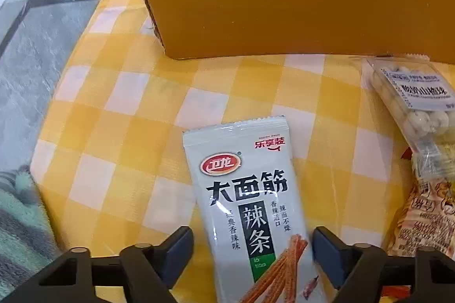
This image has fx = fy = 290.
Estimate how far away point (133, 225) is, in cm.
16.0
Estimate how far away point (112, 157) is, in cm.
17.0
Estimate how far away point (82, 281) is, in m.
0.068
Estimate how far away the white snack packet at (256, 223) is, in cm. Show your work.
Physical span: about 5.2 cm
Endpoints: (207, 234), (302, 213)
Apparent span = sqrt((302 - 207)^2 + (234 - 213)^2) = 97 px
Distance from the camera = focal length * physical span / apparent span = 290 * 5.2 / 97 = 15.5 cm
